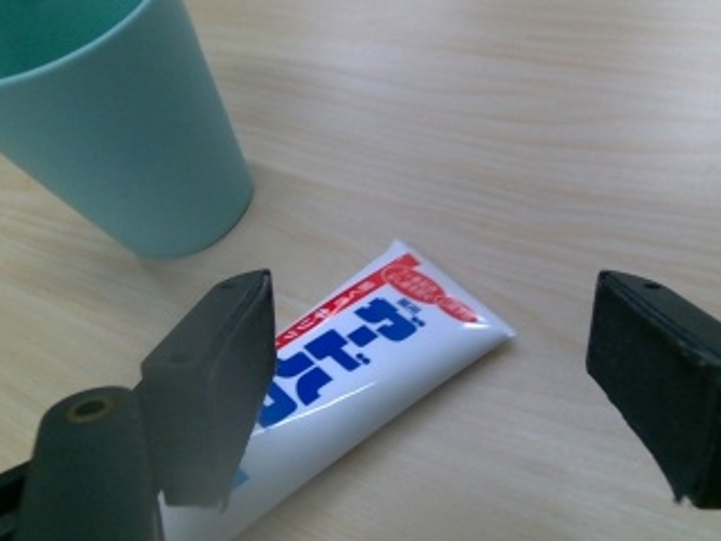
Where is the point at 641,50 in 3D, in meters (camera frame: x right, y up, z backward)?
(0.148, 0.116, -0.248)

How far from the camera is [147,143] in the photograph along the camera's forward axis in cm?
17.6

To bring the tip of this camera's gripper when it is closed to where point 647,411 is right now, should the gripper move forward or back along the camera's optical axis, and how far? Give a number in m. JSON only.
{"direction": "back", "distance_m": 0.033}

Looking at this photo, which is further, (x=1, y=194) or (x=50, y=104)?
(x=1, y=194)

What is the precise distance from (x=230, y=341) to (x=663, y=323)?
0.222 ft

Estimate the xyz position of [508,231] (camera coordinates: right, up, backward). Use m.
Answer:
(0.063, 0.017, -0.204)

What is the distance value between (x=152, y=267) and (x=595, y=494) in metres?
0.201

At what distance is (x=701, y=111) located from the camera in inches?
8.61

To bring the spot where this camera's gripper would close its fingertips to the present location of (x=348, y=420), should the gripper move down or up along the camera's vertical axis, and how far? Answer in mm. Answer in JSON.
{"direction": "down", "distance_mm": 40}

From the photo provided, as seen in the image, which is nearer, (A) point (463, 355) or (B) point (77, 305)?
(A) point (463, 355)

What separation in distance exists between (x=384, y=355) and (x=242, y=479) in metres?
0.056

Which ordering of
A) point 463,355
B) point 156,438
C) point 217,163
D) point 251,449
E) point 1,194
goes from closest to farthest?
point 156,438
point 251,449
point 463,355
point 217,163
point 1,194

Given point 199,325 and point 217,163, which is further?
point 217,163

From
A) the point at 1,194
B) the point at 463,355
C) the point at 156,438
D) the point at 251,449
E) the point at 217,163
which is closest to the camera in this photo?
the point at 156,438

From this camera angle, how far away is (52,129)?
0.159m

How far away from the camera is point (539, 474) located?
15.2cm

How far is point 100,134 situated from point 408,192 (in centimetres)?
12.4

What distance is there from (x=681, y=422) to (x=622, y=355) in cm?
1.7

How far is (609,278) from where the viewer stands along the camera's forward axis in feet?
0.296

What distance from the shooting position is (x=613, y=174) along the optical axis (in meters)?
0.209

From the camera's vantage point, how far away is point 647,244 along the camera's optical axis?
18.8 centimetres

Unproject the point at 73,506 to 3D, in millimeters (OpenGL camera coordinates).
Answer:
(-28, -23, -50)

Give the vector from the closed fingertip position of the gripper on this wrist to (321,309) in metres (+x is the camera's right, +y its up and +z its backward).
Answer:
(-0.029, -0.007, -0.062)

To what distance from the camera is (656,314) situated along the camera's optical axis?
0.251 feet

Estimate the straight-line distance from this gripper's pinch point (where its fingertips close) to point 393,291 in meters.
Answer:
0.065

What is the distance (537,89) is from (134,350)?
0.227 metres

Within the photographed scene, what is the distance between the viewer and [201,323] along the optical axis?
79 millimetres
